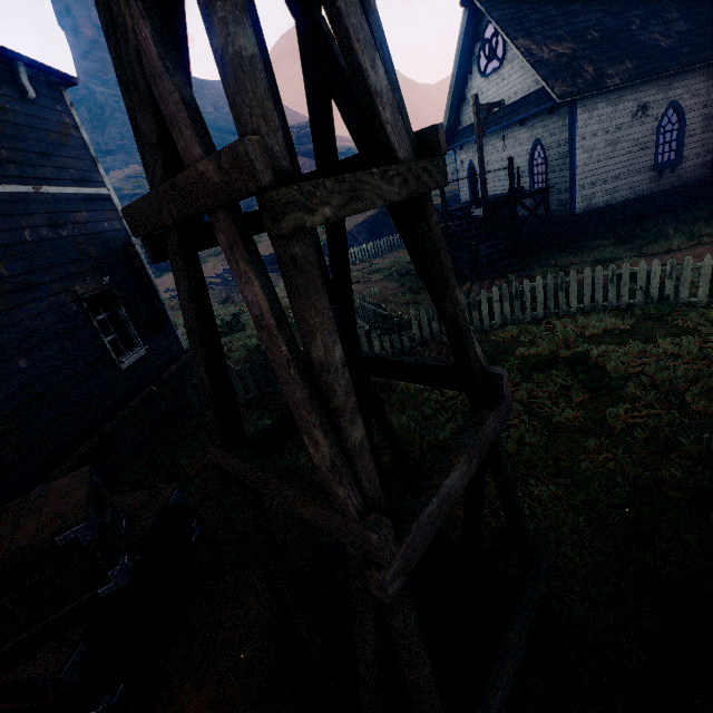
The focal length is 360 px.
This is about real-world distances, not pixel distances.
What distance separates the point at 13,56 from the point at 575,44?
16.8m

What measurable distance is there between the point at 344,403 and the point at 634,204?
1846 centimetres

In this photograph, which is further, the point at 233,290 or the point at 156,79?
the point at 233,290

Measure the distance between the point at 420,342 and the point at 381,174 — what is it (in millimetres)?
7308

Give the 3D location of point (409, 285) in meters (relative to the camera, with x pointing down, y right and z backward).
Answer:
(-2.80, 2.10, -14.13)

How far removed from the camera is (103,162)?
168 ft

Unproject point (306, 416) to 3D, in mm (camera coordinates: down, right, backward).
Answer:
(229, -191, -1370)

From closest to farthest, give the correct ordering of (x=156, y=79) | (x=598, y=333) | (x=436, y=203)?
(x=156, y=79)
(x=598, y=333)
(x=436, y=203)

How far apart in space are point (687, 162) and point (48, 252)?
2090 cm

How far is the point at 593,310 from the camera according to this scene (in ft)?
27.0

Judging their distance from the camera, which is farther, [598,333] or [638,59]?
[638,59]

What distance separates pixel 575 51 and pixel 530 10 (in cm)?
305

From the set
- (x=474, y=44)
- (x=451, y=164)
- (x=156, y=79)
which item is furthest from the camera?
(x=451, y=164)

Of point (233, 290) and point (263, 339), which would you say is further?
point (233, 290)

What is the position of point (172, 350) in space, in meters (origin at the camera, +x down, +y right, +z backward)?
(-0.15, -4.62, -8.93)

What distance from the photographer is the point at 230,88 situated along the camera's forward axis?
43.7 inches

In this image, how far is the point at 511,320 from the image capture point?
860 cm

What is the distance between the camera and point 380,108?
1.45 m

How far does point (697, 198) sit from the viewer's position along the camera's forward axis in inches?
585

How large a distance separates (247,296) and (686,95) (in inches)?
775

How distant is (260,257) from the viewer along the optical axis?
4.27 feet

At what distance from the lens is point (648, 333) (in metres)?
6.76

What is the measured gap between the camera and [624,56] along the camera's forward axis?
12672 millimetres
